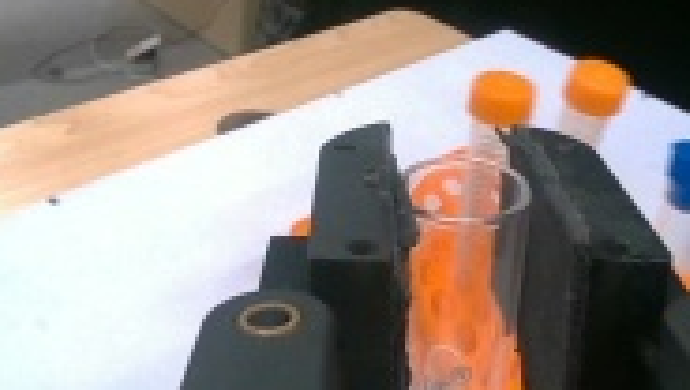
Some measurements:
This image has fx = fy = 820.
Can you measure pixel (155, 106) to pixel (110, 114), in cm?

The distance is about 2.9 cm.

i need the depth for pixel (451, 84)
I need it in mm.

Close to 553 mm.

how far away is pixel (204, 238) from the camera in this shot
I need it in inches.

Its depth is about 15.3 in.

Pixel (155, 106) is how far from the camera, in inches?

Approximately 20.6 in.

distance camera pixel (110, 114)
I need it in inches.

Estimated at 20.0 in.

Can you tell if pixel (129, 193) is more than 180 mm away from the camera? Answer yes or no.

Yes.

